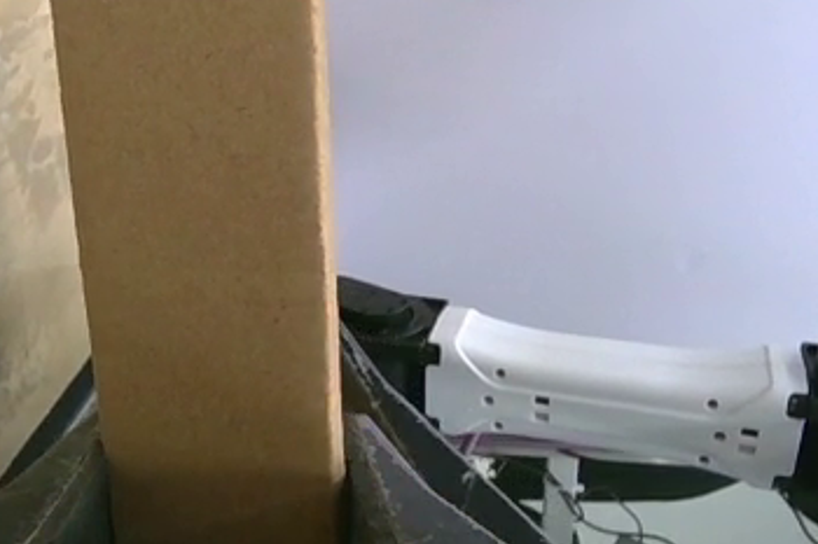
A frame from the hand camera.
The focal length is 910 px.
- fingertips to the thin cardboard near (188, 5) along approach axis: 0.010 m.
